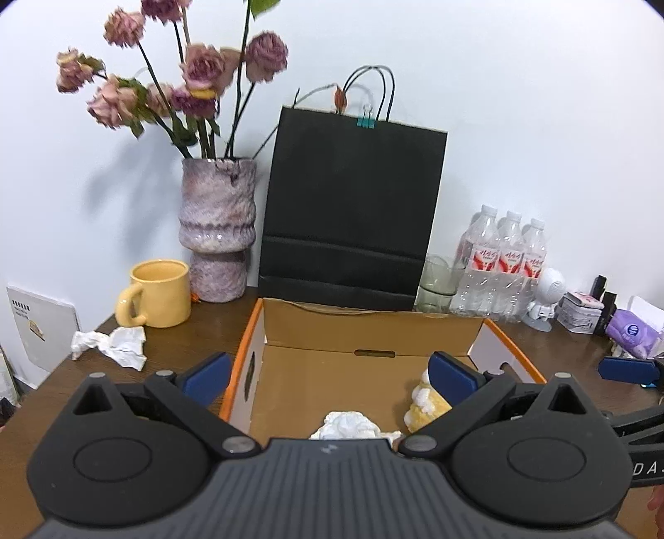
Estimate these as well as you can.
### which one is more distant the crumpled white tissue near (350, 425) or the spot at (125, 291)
The spot at (125, 291)

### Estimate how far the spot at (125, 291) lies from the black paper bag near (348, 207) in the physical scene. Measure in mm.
About 344 mm

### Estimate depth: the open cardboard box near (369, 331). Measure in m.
About 0.416 m

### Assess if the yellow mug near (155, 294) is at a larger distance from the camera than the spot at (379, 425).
Yes

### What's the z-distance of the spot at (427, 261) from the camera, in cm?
About 54.8 cm

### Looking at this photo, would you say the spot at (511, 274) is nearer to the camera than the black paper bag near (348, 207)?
No

